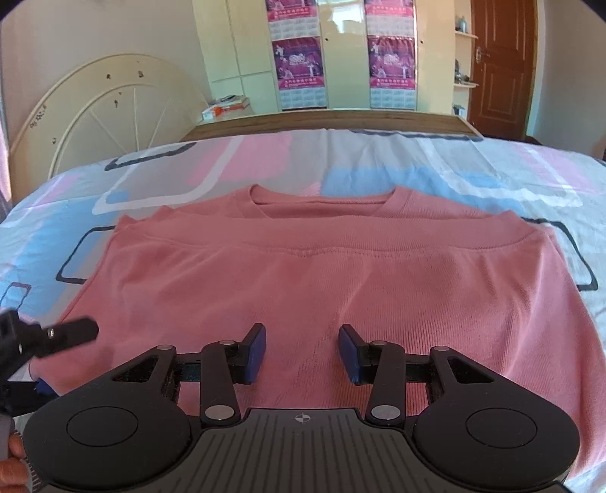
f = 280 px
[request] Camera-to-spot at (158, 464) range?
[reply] 1.5 in from the camera.
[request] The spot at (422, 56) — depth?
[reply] That's 68.7 in.
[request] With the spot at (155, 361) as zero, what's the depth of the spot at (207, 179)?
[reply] 12.5 in farther.
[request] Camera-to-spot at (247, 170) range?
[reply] 15.6 in.
